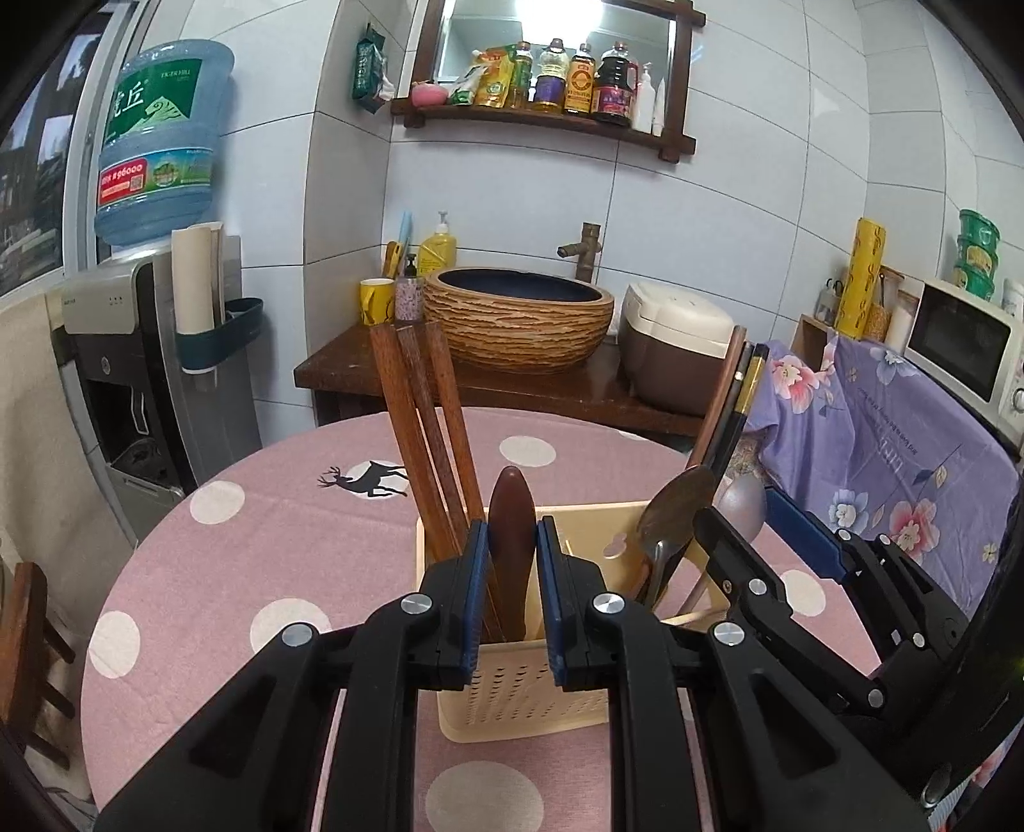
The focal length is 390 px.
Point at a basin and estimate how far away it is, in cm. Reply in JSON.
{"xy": [503, 319], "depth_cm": 61.9}
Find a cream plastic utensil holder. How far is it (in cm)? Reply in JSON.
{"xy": [510, 700], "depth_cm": 15.2}
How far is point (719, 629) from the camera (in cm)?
6.4
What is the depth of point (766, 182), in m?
0.78
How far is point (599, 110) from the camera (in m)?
0.66
